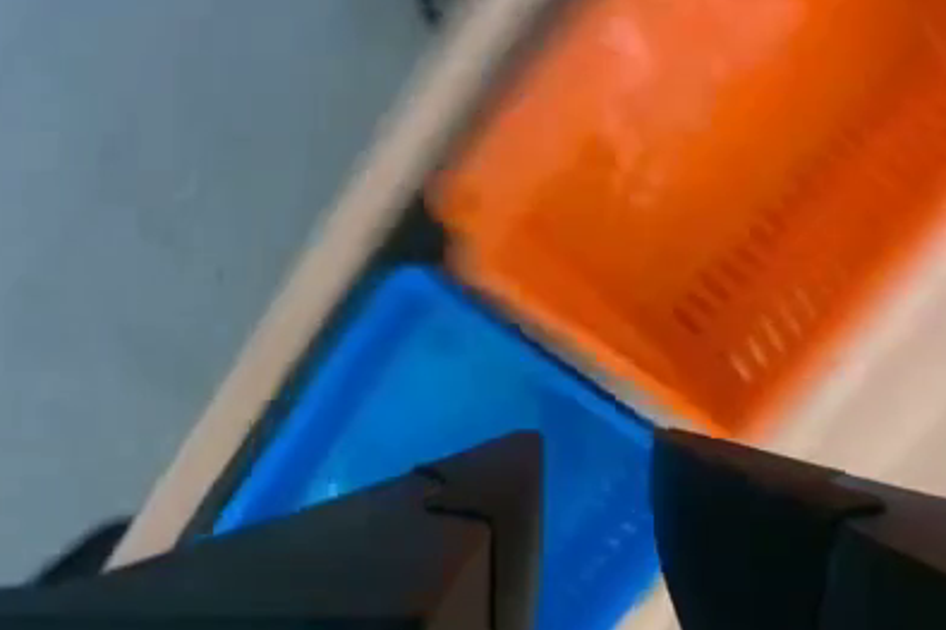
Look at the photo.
Look at the blue basket seen at (x=391, y=420): is the orange basket seen at (x=760, y=118) to its left or its right in the photo? Format: JSON
Answer:
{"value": "right"}
Relative to the photo, should the orange basket seen at (x=760, y=118) be pushed down or up so it arrives at the blue basket seen at (x=391, y=420)? Format: JSON
Answer:
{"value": "down"}
